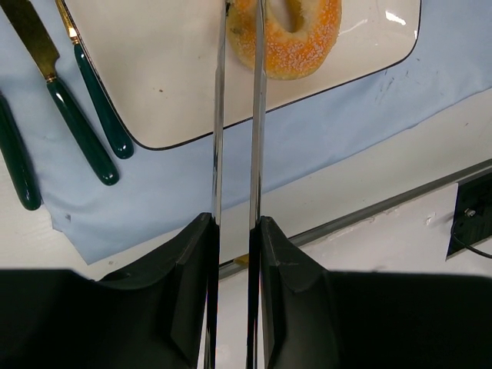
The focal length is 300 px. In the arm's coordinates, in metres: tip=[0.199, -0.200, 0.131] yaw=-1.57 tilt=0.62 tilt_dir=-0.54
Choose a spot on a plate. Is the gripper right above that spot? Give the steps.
Plate: at (177, 69)
Going straight down, the gripper lands at: (190, 160)
Error right in the image ≈ -0.008 m
Error up in the image ≈ 0.071 m
Image right, in the arm's axes = (cos(yaw), sin(yaw)) = (cos(-1.57), sin(-1.57)) = (0.001, -1.000)
Image up, in the arm's axes = (-sin(yaw), cos(yaw)) = (1.000, 0.001)
Move = error right × image right + error up × image up = -0.008 × (0.001, -1.000) + 0.071 × (1.000, 0.001) = (0.071, 0.008) m
Goal = tip + move = (0.199, -0.200) + (0.071, 0.008) = (0.270, -0.192) m
Distance to move = √(0.071² + 0.008²) = 0.071 m
Lined up (within 0.02 m)? 0.071 ≥ 0.02, so no
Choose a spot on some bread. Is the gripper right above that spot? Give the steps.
Bread: at (296, 38)
Going straight down, the gripper lands at: (190, 160)
Error right in the image ≈ 0.067 m
Error up in the image ≈ 0.091 m
Image right, in the arm's axes = (cos(yaw), sin(yaw)) = (cos(-1.57), sin(-1.57)) = (0.001, -1.000)
Image up, in the arm's axes = (-sin(yaw), cos(yaw)) = (1.000, 0.001)
Move = error right × image right + error up × image up = 0.067 × (0.001, -1.000) + 0.091 × (1.000, 0.001) = (0.091, -0.067) m
Goal = tip + move = (0.199, -0.200) + (0.091, -0.067) = (0.290, -0.267) m
Distance to move = √(0.091² + (-0.067)²) = 0.113 m
Lined up (within 0.02 m)? 0.113 ≥ 0.02, so no
